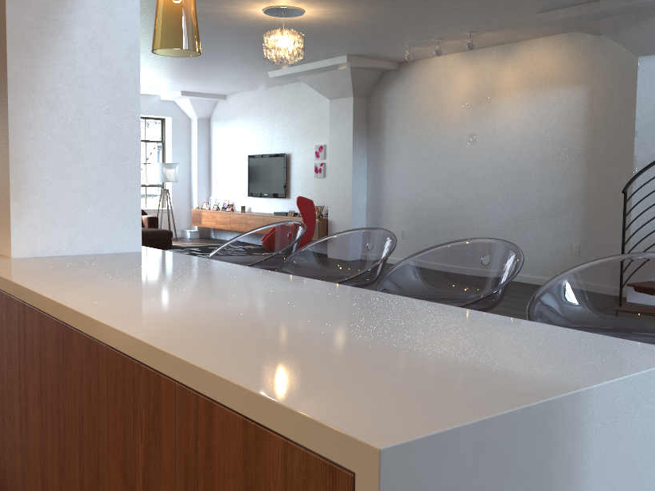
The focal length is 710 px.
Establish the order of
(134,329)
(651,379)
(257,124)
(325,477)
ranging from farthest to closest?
(257,124) → (134,329) → (651,379) → (325,477)

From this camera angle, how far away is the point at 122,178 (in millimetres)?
3388

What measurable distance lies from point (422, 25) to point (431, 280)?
5.91 metres

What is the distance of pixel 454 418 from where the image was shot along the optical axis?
3.46 ft

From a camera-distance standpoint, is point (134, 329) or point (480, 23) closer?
point (134, 329)

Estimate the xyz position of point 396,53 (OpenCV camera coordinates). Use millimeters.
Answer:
(949, -2628, 9634)

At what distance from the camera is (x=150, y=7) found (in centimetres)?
726

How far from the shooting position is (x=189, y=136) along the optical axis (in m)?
15.2

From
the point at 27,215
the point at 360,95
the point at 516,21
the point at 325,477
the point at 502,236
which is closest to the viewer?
the point at 325,477

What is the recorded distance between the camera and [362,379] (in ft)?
4.10

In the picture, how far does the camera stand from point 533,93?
8581 mm

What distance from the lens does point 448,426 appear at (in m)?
1.02

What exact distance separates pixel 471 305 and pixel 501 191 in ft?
23.3

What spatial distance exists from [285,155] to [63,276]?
10.4 metres

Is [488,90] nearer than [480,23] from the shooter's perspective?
No

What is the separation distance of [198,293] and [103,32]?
1694 millimetres

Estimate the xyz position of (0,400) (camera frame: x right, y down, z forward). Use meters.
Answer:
(-1.21, 0.58, 2.63)

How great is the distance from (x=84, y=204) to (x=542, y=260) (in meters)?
6.51

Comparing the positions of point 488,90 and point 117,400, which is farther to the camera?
point 488,90

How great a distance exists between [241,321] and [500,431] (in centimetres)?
84

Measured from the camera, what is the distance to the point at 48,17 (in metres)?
3.13

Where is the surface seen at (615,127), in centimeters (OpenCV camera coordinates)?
(318, -130, 775)

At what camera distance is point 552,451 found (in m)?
1.17
